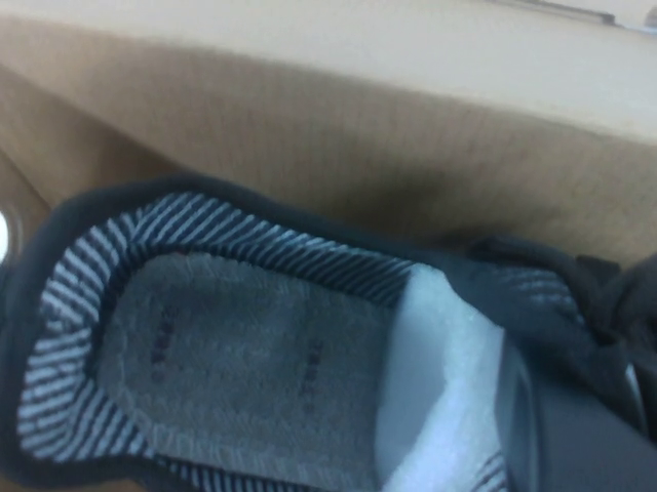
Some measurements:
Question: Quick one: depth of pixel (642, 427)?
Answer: 0.083 meters

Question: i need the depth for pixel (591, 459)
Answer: 0.075 meters

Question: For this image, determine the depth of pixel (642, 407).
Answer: 0.087 meters

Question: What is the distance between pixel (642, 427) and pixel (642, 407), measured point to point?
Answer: 0.005 meters

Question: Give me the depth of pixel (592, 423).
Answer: 0.083 meters

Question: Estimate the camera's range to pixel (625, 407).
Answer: 0.087 meters

